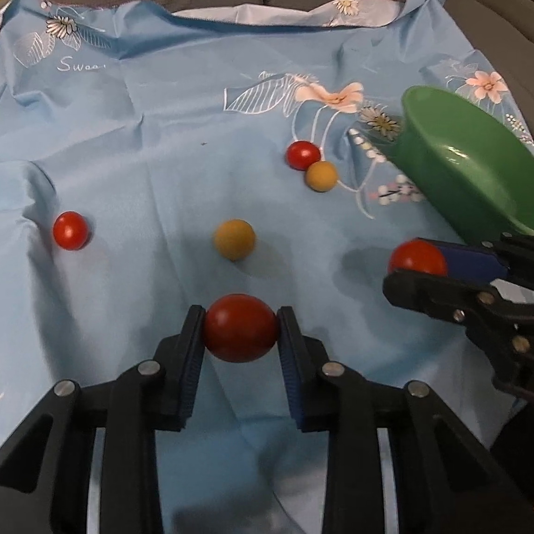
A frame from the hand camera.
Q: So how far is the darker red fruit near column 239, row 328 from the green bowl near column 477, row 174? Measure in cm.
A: 34.5 centimeters
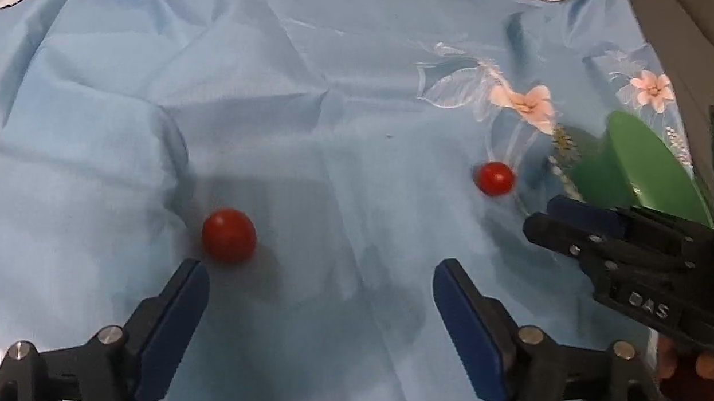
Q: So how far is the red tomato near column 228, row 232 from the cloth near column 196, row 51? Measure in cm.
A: 13.4 centimeters
